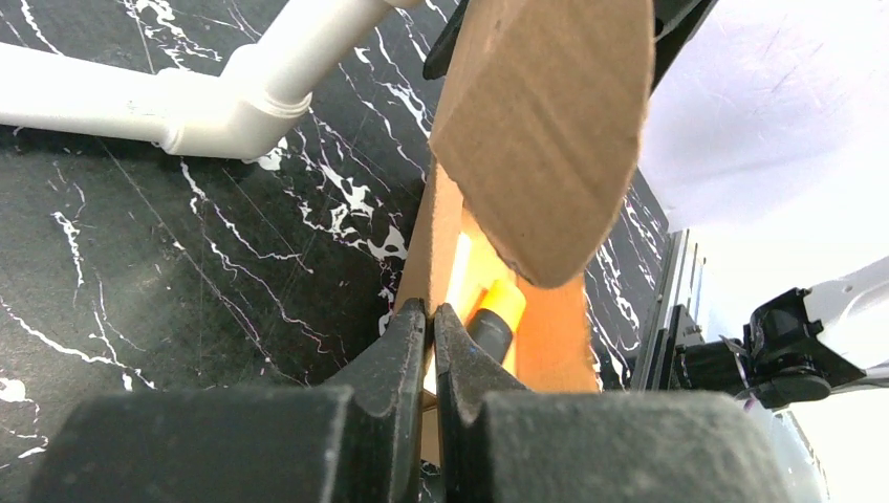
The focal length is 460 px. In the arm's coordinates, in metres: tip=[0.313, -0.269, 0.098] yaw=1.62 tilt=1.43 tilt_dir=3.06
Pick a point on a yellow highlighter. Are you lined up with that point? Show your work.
Yellow highlighter: pixel (492, 327)
Going straight down, the gripper lands at: (303, 360)
Offset right in the image: about 0.097 m
Offset up in the image: about 0.031 m
Image right, in the arm's axes = (cos(yaw), sin(yaw)) = (cos(1.62), sin(1.62)) = (-0.049, 0.999)
Image up, in the arm's axes = (-sin(yaw), cos(yaw)) = (-0.999, -0.049)
Move = offset right * image right + offset up * image up = 0.097 * (-0.049, 0.999) + 0.031 * (-0.999, -0.049) = (-0.036, 0.095) m
New position = tip + move = (0.313, -0.269) + (-0.036, 0.095) = (0.277, -0.174) m
Distance to move = sqrt((-0.036)^2 + 0.095^2) = 0.102 m
Lined up (within 0.02 m)? 0.102 >= 0.02, so no
